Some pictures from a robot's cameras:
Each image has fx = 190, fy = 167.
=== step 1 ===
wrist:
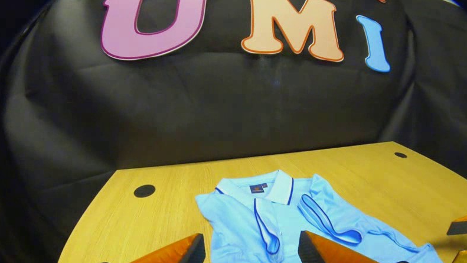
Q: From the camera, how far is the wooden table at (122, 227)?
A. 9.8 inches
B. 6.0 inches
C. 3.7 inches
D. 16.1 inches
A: A. 9.8 inches
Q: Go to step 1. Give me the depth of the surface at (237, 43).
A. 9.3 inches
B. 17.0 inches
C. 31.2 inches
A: B. 17.0 inches
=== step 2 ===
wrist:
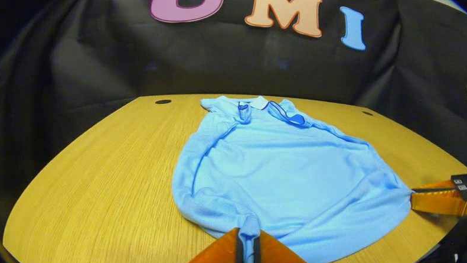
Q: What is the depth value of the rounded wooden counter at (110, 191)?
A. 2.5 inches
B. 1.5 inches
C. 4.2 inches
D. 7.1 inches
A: D. 7.1 inches
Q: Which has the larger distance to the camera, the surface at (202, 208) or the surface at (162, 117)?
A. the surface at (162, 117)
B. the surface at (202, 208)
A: A. the surface at (162, 117)
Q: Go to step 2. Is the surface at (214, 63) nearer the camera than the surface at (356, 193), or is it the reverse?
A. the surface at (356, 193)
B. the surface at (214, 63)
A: A. the surface at (356, 193)
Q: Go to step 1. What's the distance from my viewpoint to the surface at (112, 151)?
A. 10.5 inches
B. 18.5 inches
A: B. 18.5 inches
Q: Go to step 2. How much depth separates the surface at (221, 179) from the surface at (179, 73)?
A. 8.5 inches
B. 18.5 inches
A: B. 18.5 inches
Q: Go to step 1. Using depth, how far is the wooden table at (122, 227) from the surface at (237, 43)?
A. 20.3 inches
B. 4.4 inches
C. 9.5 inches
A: A. 20.3 inches
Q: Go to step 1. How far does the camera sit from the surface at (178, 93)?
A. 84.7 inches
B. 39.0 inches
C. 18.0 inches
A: C. 18.0 inches
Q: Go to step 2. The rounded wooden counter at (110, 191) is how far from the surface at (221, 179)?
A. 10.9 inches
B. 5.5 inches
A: B. 5.5 inches
